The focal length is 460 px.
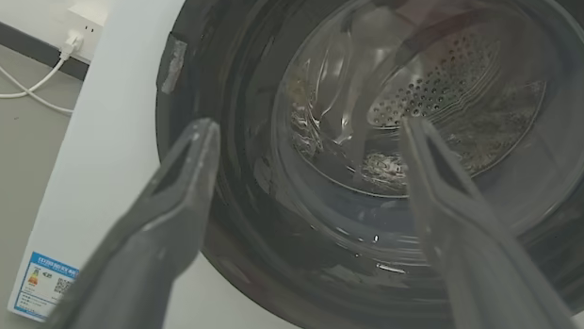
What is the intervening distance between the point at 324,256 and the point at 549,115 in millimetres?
271

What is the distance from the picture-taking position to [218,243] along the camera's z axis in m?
0.478

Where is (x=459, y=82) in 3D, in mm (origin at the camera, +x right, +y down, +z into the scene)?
(166, -81, 446)

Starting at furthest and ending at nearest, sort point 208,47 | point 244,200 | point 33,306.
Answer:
1. point 33,306
2. point 244,200
3. point 208,47

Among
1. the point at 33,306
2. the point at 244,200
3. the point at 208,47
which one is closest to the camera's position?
the point at 208,47

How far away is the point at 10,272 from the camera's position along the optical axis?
686 mm

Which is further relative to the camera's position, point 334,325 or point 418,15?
point 334,325

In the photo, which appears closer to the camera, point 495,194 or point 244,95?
point 244,95

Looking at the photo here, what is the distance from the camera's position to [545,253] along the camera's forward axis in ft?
1.547

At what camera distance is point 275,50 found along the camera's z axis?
38.6 centimetres

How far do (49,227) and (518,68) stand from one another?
1.710 ft

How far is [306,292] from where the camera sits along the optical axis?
517 mm

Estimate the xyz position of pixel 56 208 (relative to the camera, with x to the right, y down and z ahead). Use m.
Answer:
(-0.252, 0.046, 0.518)

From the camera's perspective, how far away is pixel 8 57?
104.3cm

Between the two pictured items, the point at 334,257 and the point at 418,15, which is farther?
the point at 334,257

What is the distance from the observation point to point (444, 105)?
18.14 inches

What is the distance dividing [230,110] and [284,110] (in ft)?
0.184

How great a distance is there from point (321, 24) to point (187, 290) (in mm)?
358

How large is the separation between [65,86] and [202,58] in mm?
815

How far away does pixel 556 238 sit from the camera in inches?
18.28

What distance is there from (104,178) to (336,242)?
0.251 metres

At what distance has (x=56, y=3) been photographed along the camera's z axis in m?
1.023

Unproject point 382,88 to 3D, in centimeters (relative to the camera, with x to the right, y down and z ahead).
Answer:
(9.1, -7.7, 45.5)
